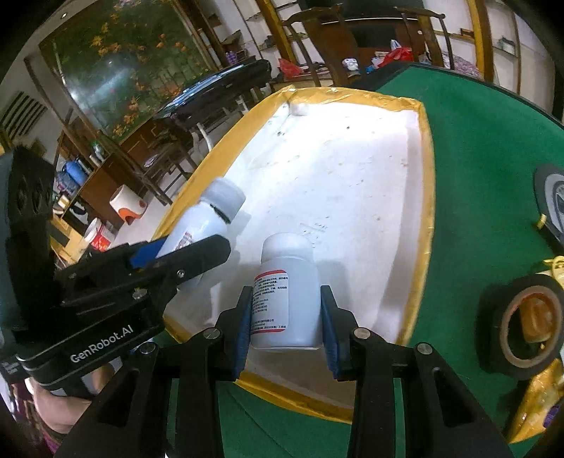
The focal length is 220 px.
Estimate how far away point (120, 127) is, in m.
1.648
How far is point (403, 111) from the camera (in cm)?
18.2
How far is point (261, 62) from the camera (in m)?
1.150
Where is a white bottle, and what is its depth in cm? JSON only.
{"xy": [286, 295], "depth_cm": 10.1}
